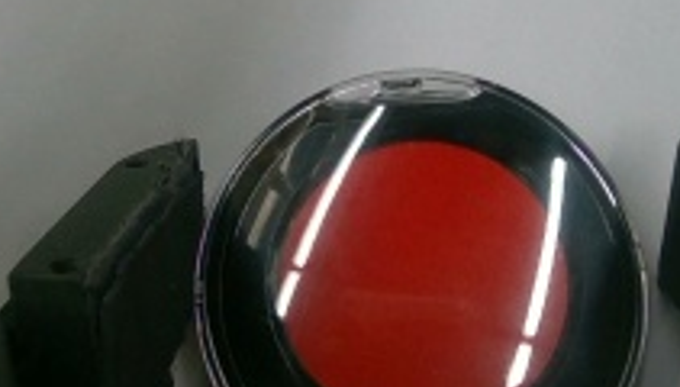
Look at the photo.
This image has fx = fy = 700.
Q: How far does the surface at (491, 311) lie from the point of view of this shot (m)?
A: about 0.08 metres
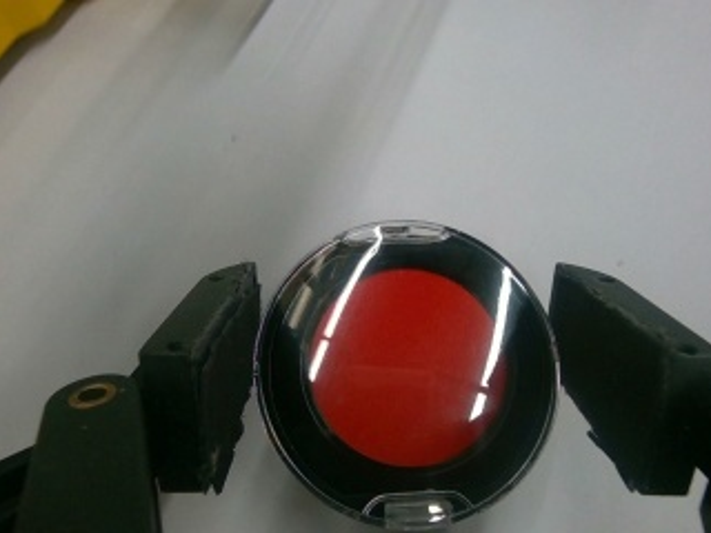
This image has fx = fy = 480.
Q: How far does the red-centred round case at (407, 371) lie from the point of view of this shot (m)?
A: about 0.08 metres
